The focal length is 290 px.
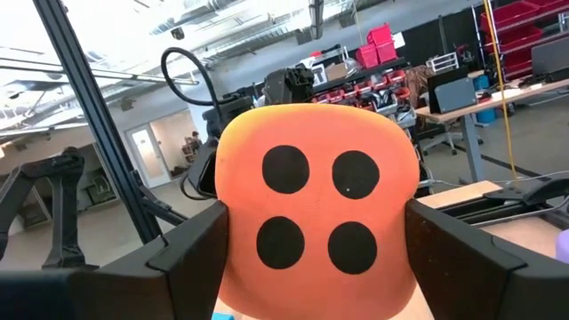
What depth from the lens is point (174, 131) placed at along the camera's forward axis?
200.78 inches

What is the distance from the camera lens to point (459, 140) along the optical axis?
11.929 ft

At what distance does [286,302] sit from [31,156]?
6.209 m

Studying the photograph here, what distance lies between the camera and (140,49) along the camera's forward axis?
4.081 metres

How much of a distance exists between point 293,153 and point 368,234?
38mm

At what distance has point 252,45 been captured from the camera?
194.16 inches

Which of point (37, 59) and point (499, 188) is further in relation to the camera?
point (37, 59)

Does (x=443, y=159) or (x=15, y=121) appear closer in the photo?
(x=443, y=159)

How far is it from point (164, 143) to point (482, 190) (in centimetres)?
519.9

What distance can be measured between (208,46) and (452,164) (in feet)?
13.288

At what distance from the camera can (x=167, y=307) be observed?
60 mm

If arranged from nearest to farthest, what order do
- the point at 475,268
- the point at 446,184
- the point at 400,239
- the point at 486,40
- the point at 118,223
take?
the point at 475,268, the point at 400,239, the point at 446,184, the point at 486,40, the point at 118,223

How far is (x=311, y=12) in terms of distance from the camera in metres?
4.485

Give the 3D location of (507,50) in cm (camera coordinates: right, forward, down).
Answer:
(290.4, 371.9, -146.0)

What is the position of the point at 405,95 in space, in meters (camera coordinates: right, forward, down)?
(0.842, 2.004, -0.463)

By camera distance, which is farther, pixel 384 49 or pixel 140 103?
pixel 140 103

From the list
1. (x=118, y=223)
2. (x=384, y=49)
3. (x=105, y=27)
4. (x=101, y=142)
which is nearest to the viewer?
(x=101, y=142)

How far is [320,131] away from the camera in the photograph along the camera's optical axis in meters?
0.101

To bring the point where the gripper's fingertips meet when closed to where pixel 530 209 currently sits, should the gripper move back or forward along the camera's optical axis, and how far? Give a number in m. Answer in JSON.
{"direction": "forward", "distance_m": 0.392}

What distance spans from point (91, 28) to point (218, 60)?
2.033 metres

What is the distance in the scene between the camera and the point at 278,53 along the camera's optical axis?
4959mm

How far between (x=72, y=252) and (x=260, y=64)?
476.2cm

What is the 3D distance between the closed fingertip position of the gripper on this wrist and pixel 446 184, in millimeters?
2803

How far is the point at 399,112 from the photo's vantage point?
2.023 meters

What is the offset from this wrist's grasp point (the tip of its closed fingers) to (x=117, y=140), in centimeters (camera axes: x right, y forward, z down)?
(-35.2, 47.0, -6.0)

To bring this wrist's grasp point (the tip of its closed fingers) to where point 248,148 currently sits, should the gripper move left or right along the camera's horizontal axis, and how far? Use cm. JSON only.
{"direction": "left", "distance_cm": 2.4}

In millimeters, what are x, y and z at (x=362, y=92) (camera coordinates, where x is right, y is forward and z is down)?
(550, 2060, -500)
